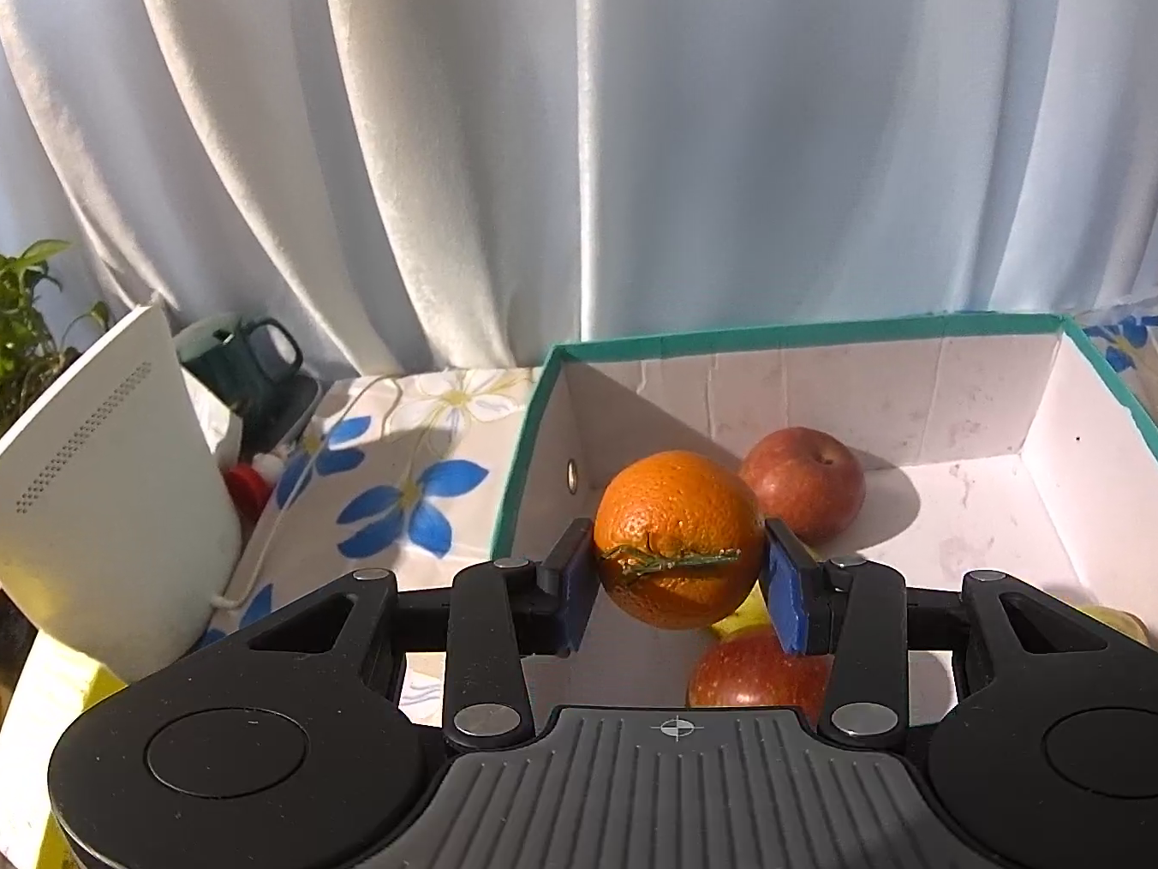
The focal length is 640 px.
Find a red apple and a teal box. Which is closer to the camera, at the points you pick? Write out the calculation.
Red apple: at (802, 482), depth ~ 30.5 cm
Teal box: at (1122, 499), depth ~ 25.9 cm
Compare the depths: 25.9 < 30.5
Answer: teal box
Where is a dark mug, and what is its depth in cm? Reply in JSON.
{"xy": [237, 362], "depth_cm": 42.8}
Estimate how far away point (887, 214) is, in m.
0.446
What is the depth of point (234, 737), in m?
0.048
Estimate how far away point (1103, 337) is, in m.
0.450
